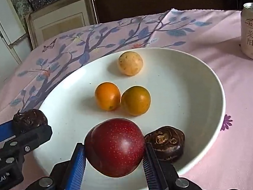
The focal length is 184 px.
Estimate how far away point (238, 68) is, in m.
0.244
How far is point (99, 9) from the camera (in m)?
1.093
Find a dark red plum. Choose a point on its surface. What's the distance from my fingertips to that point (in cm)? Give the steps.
Where the fingertips would meet: pixel (116, 152), depth ≈ 12.9 cm
Dark red plum: pixel (115, 147), depth ≈ 10.7 cm
Forward = object depth - fingertip depth = 10.7 - 12.9 = -2.2 cm
Right of the fingertips ≈ -0.1 cm
Down from the fingertips ≈ -1.0 cm
Total distance = √(forward² + right² + down²) = √((-2.2)² + (-0.1)² + (-1.0)²) = 2.4 cm
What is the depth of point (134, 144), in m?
0.110
